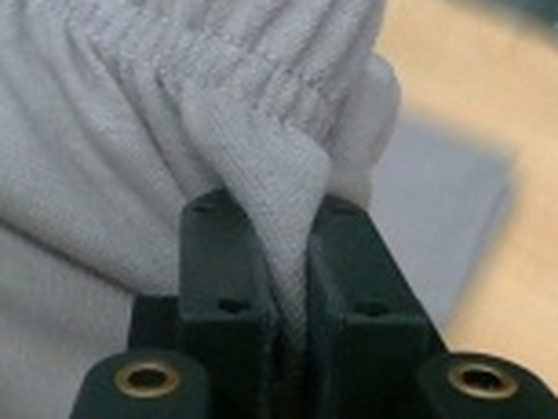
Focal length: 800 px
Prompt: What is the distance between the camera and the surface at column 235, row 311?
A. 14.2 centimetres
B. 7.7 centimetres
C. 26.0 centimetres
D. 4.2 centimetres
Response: B

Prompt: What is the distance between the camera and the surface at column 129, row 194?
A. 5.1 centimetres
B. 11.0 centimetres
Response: B

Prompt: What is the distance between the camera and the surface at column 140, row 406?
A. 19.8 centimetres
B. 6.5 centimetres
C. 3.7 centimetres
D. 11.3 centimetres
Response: B

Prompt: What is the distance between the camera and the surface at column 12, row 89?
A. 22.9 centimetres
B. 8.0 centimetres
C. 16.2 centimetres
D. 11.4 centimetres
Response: D

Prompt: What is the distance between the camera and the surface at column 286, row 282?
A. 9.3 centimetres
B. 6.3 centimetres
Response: A

